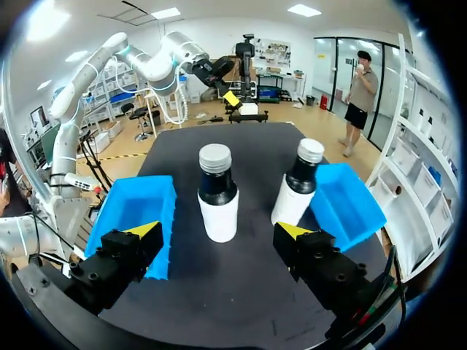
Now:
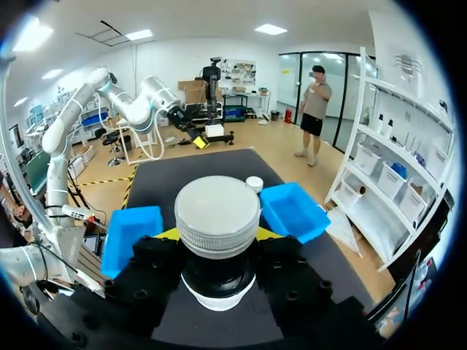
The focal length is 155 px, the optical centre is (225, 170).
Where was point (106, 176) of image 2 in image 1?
[131, 150]
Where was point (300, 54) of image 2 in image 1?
[335, 39]
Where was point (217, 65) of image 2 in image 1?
[251, 42]
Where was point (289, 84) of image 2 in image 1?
[325, 69]
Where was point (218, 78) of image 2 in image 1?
[252, 55]
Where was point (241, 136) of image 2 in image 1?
[276, 117]
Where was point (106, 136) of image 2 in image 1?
[133, 112]
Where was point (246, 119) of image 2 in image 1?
[281, 101]
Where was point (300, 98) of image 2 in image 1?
[336, 84]
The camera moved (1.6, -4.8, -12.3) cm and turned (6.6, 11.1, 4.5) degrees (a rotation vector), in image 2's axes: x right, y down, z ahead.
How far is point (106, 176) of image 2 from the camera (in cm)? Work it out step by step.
Same point in image 1: (131, 150)
Lens distortion: too large to triangulate
Estimated depth: about 186.0 cm
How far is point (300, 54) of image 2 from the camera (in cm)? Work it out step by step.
Same point in image 1: (335, 39)
Lens distortion: too large to triangulate
Estimated depth: about 307.2 cm
